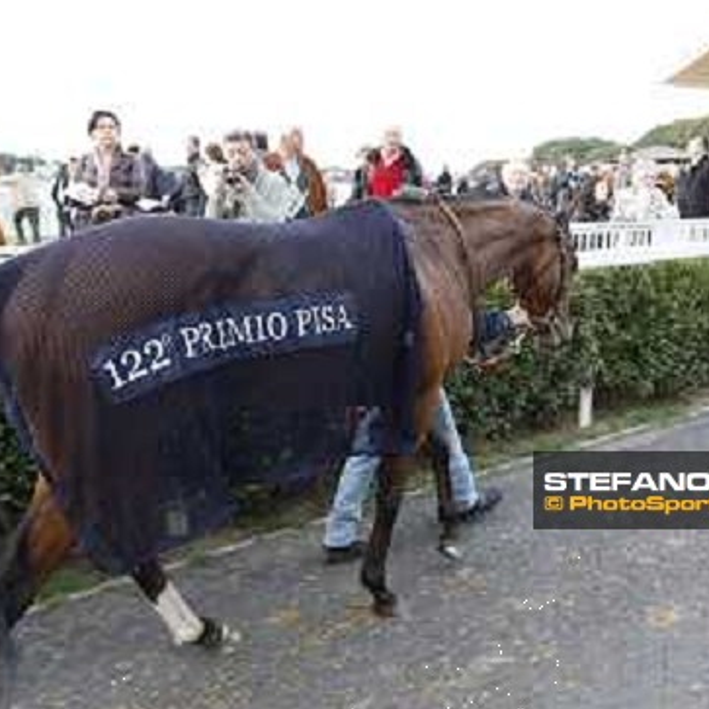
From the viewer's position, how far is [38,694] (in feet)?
8.85

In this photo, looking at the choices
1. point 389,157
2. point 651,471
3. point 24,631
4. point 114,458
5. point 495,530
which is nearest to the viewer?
point 114,458

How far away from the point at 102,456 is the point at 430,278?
1.32 meters

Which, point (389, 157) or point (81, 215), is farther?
point (389, 157)

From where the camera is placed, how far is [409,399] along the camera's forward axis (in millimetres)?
2878

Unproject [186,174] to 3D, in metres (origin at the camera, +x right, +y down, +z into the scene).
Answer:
(-1.29, -1.39, 6.61)

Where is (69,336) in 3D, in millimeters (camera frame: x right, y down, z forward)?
(-760, -46, 2307)

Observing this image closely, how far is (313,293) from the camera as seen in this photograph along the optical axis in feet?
8.42

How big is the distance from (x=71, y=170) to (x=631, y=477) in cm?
352

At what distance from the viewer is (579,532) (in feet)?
12.3

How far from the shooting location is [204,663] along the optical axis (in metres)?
2.85

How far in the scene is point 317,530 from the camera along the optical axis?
151 inches

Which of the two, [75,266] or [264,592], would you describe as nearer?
[75,266]

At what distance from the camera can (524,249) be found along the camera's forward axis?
11.9ft

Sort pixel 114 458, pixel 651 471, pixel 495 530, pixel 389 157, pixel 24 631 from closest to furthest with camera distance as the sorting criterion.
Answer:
pixel 114 458
pixel 24 631
pixel 495 530
pixel 651 471
pixel 389 157

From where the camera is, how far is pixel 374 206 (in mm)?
2903

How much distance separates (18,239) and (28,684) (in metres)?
6.19

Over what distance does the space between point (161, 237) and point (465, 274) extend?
4.23 ft

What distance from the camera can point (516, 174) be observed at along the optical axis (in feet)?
21.7

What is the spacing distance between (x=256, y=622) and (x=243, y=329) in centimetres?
124

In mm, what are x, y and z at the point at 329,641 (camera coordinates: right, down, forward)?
(-89, 1017, 2953)

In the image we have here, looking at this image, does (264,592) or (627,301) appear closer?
(264,592)

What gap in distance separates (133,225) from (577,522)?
2481 mm
